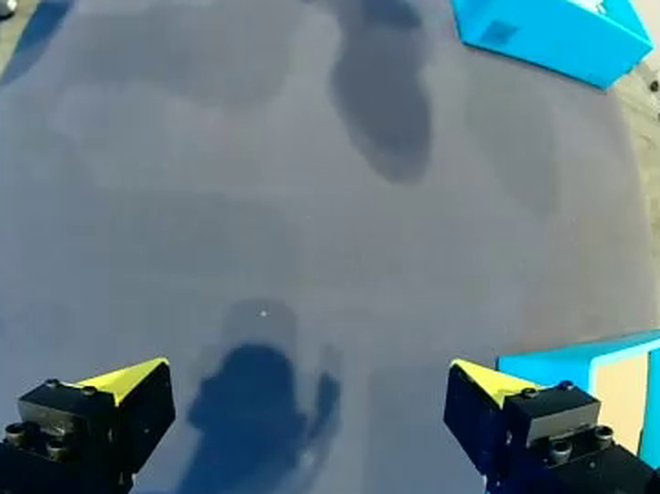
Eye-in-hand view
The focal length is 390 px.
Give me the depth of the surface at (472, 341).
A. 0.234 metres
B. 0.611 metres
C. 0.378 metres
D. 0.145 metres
C
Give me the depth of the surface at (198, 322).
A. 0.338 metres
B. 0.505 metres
A
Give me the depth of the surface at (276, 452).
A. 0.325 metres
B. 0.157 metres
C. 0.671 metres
A
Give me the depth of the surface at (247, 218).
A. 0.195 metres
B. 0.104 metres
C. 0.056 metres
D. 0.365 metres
D
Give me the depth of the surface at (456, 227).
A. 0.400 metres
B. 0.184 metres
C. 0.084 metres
A
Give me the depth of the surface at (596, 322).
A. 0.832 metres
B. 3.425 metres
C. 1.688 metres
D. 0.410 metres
D
